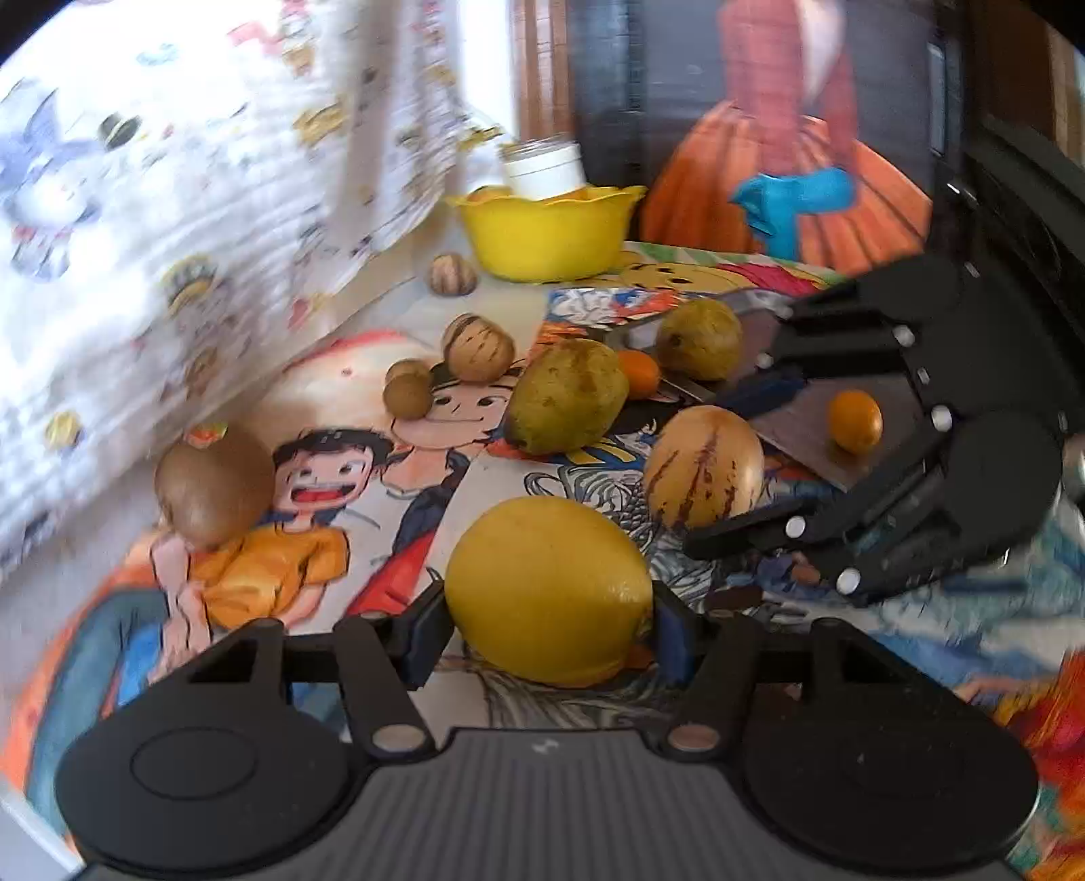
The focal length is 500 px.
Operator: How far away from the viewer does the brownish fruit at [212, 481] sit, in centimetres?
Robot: 18.3cm
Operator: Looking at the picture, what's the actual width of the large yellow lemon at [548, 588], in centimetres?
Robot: 5.5cm
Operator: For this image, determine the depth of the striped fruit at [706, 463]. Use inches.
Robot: 6.8in
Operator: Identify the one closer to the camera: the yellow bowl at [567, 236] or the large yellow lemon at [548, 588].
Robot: the large yellow lemon
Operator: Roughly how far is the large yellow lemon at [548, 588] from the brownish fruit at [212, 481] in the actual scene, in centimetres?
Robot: 15.8cm
